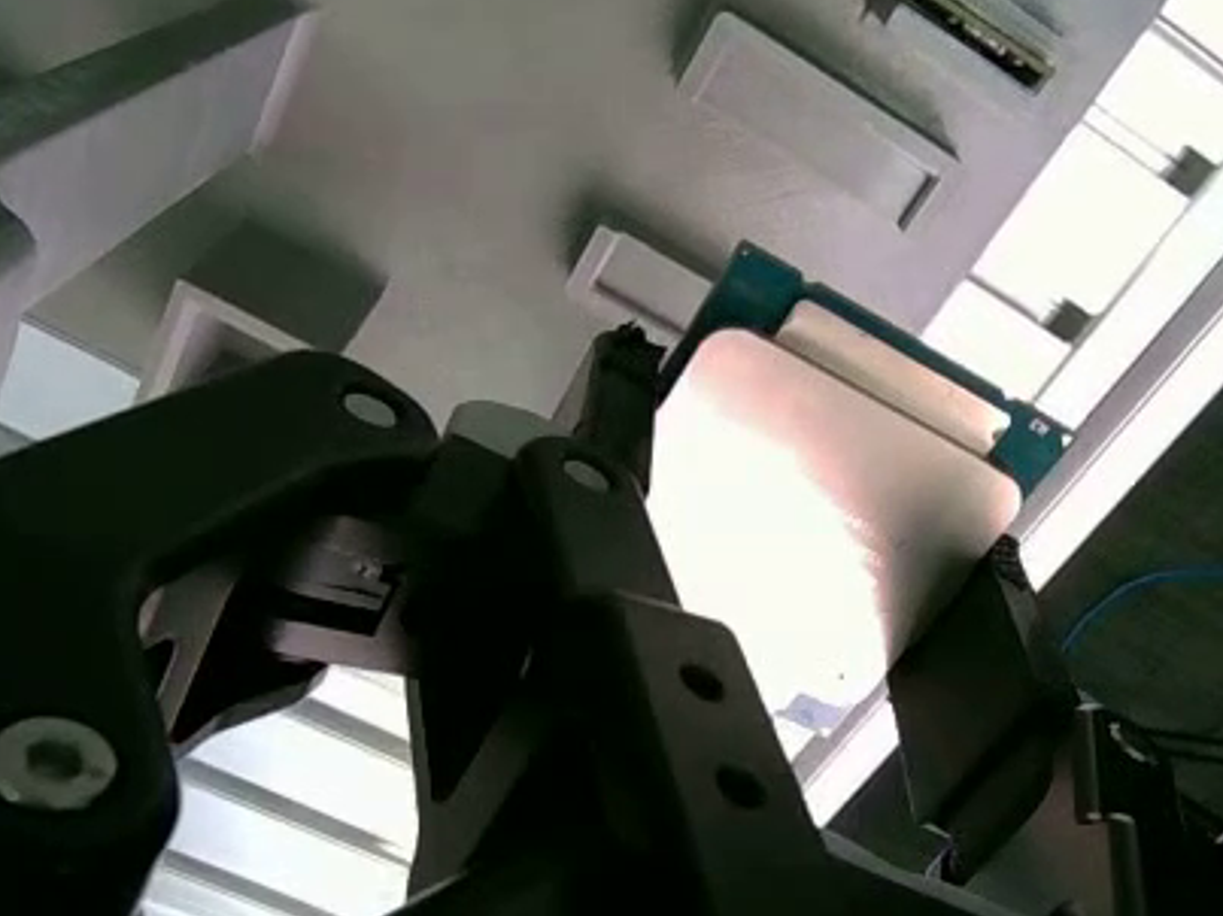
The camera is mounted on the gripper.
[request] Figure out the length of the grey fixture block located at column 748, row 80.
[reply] Estimated 5.4 cm.
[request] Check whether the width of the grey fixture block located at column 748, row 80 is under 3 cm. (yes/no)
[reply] yes
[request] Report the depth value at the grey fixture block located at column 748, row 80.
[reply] Estimated at 22.9 cm.
